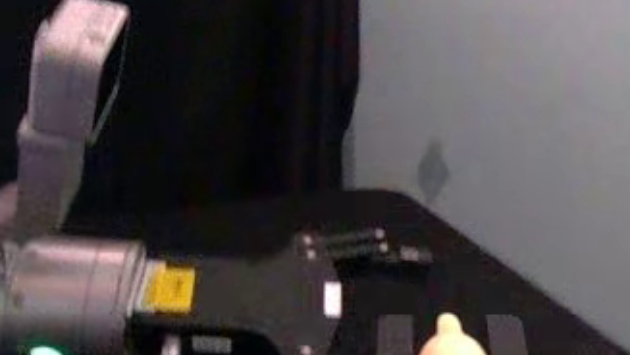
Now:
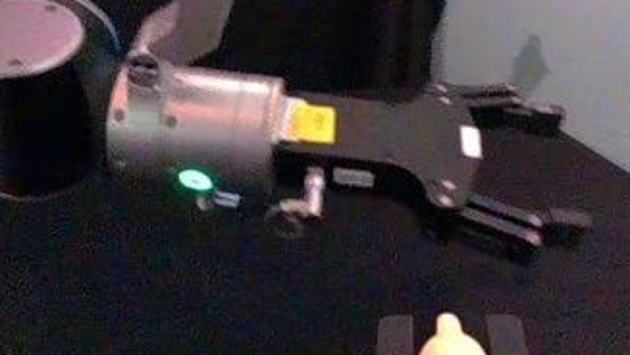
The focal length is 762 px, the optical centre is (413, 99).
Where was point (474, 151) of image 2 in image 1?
[335, 309]
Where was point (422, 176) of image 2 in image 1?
[280, 343]
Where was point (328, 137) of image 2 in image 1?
[185, 304]
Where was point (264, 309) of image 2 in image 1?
out of view
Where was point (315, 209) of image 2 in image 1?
out of view
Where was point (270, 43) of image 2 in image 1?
[178, 151]
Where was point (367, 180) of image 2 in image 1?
[225, 346]
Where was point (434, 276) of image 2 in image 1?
out of view
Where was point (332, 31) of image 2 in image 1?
[242, 136]
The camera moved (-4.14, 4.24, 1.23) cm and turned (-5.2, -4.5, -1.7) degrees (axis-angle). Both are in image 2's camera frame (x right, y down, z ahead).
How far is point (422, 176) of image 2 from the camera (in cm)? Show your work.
In image 1: (280, 343)
Lens distortion: small
Corrected for the turn = (280, 343) rotated by (5.2, 4.5, 1.7) degrees = (338, 264)
Parallax in y = 264 − 176 = 88 px
Pixels from centre = 264 − 99 = 165 px
Depth = (focal length × move down − pixels from centre × move ahead) / parallax = (762 × 4.24 − 165 × 1.23) / 88 = (3230.88 − 202.95) / 88 = 3027.93 / 88 = 34.4 cm
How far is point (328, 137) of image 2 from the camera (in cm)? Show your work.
In image 1: (185, 304)
Lens distortion: small
Corrected for the turn = (185, 304) rotated by (5.2, 4.5, 1.7) degrees = (248, 222)
Parallax in y = 222 − 137 = 85 px
Pixels from centre = 222 − 99 = 123 px
Depth = (focal length × move down − pixels from centre × move ahead) / parallax = (762 × 4.24 − 123 × 1.23) / 85 = (3230.88 − 151.29) / 85 = 3079.59 / 85 = 36.2 cm
